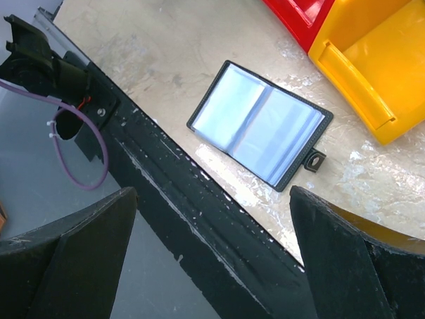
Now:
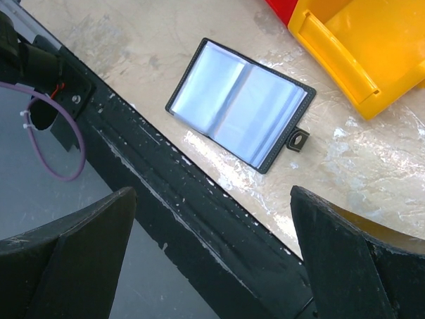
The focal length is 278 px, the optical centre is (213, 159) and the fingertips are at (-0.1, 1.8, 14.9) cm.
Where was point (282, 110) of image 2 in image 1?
[300, 132]
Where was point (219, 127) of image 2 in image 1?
[238, 145]
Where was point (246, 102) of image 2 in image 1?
[265, 122]
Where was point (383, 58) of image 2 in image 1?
[400, 87]
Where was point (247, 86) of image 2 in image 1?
[266, 108]
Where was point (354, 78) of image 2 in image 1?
[371, 105]
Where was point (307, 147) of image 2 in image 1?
[323, 168]
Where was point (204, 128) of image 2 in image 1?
[223, 145]
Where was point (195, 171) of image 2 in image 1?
[213, 186]
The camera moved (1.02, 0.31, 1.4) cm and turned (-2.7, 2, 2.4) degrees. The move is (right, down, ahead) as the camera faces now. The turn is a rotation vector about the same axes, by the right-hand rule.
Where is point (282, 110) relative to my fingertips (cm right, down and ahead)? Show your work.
In image 1: (300, 132)
Lens distortion: small
Without the rotation = (300, 132) rotated by (2.7, -2, -2.4) degrees = (288, 116)
Shift in x = 288 - 282 = 6 px, too small to triangulate
Estimated depth ~ 28.7 cm
Right of the camera = (x - centre x) * depth / focal length = (282 - 213) * 28.7 / 278 = 7.1 cm
Down from the camera = (y - centre y) * depth / focal length = (110 - 159) * 28.7 / 278 = -5.1 cm
From the fingertips = (right, down, depth) - fingertips = (7.1, -5.1, 28.7) - (-0.1, 1.8, 14.9) = (7.2, -6.9, 13.8) cm
If I closed now, would that point be between the fingertips? no
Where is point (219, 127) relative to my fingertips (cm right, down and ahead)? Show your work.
In image 1: (238, 145)
Lens distortion: small
Without the rotation = (238, 145) rotated by (2.7, -2, -2.4) degrees = (227, 131)
Shift in x = 227 - 219 = 8 px, too small to triangulate
Estimated depth ~ 31.8 cm
Right of the camera = (x - centre x) * depth / focal length = (219 - 213) * 31.8 / 278 = 0.7 cm
Down from the camera = (y - centre y) * depth / focal length = (127 - 159) * 31.8 / 278 = -3.7 cm
From the fingertips = (right, down, depth) - fingertips = (0.7, -3.7, 31.8) - (-0.1, 1.8, 14.9) = (0.8, -5.5, 16.9) cm
If I closed now, would that point be between the fingertips? no
